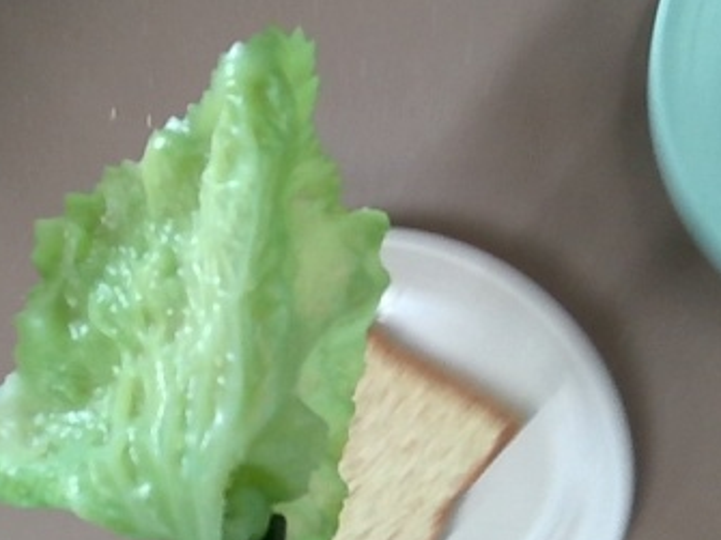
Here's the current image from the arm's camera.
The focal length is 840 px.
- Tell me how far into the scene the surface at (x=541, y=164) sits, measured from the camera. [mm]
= 338
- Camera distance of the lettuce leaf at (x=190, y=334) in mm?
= 131
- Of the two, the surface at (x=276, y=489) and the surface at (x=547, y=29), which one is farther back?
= surface at (x=547, y=29)
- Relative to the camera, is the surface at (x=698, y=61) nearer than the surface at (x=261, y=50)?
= no
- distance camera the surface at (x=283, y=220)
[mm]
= 140
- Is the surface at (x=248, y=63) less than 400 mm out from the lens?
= yes
